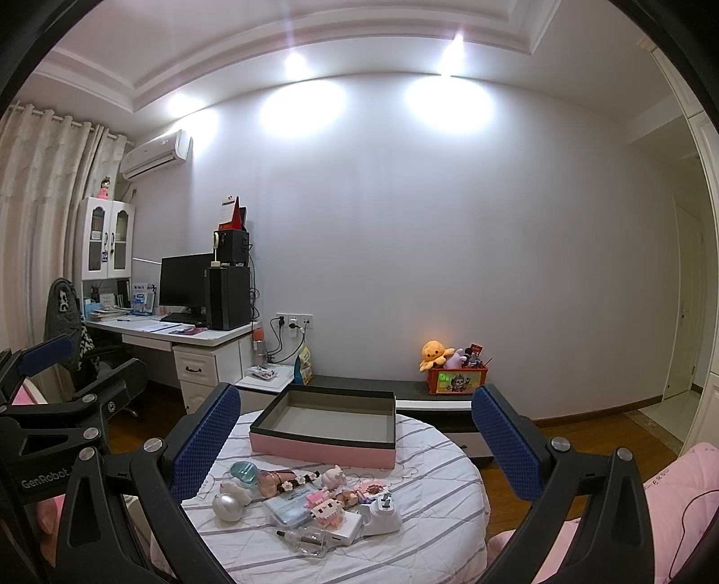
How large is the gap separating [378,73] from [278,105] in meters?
0.767

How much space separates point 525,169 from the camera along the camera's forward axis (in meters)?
1.402

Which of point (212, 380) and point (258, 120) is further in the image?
point (258, 120)

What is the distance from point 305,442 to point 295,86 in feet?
7.272

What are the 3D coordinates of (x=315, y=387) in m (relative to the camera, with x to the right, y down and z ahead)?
(-0.096, 0.200, 0.667)

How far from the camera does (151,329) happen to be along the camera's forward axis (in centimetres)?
132.7

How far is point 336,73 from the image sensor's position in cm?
147.0

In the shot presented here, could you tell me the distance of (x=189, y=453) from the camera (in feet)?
0.223

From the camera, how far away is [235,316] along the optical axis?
1.489 m

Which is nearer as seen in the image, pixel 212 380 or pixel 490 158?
pixel 212 380

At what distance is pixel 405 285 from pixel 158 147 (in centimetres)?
225.2

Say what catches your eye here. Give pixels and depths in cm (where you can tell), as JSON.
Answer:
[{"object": "empty pink box", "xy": [324, 450], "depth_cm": 43.9}, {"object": "pen-like bottle", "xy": [306, 539], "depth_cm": 25.1}, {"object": "clear plastic box", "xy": [288, 508]}, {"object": "white plug adapter", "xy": [382, 517], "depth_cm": 27.7}, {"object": "striped cloth", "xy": [432, 535], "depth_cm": 26.5}, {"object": "silver egg-shaped case", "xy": [228, 506], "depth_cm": 27.2}]

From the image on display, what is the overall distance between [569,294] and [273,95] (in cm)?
255.1

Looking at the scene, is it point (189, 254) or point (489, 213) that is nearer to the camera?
point (489, 213)

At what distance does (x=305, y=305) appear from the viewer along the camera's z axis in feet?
5.492

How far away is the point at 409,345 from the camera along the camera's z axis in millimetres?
1613

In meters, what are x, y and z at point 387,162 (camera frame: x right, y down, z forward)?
(0.207, -0.892, 1.527)

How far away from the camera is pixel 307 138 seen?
1.577m
